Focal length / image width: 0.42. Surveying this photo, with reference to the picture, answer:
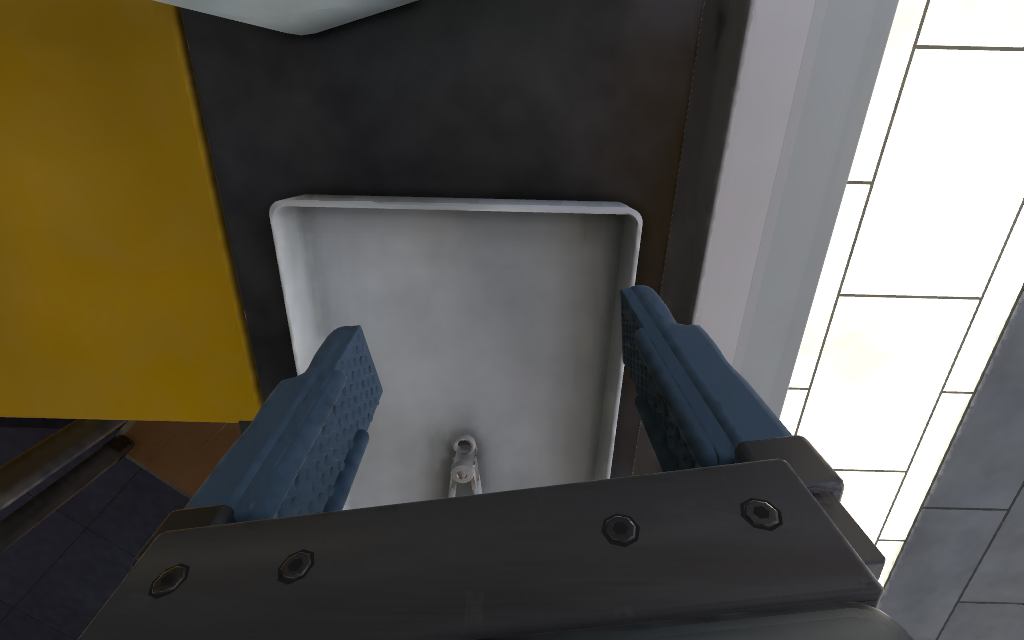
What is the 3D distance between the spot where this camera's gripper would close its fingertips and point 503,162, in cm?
14.6

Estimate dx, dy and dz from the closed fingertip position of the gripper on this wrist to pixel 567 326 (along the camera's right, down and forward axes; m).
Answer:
(0.042, -0.003, 0.141)

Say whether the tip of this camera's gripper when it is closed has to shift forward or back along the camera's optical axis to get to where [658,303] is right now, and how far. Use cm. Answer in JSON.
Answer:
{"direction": "back", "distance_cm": 2.3}

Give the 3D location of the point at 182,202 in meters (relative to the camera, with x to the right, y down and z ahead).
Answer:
(-0.200, -0.071, 0.270)

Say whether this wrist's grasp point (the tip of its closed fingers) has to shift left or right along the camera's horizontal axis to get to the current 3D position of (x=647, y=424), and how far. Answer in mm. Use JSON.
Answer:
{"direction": "right", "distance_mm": 43}

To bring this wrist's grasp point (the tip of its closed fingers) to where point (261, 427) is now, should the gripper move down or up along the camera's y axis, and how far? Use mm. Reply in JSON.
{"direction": "down", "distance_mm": 18}

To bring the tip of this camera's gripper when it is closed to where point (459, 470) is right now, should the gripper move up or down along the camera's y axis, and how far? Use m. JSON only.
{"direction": "down", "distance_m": 0.094}

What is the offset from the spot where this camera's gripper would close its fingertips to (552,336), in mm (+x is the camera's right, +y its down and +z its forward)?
(33, 3, 144)

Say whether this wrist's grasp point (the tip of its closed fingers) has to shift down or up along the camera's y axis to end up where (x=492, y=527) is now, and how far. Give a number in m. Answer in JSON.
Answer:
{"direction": "down", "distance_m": 0.021}

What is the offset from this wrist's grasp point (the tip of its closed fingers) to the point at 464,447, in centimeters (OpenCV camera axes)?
(-2.8, 8.3, 16.4)

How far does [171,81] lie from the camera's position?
246 mm

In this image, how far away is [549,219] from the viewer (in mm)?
269

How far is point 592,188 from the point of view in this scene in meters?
0.265

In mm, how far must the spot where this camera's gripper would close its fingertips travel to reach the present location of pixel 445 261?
138

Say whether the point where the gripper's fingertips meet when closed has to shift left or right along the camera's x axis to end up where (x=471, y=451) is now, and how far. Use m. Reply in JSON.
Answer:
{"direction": "left", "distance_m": 0.022}

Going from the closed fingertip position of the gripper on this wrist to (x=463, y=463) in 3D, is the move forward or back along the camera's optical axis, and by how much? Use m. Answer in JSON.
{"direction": "forward", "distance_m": 0.147}

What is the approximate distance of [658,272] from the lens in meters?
0.283

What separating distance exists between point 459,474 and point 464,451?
1.6 centimetres
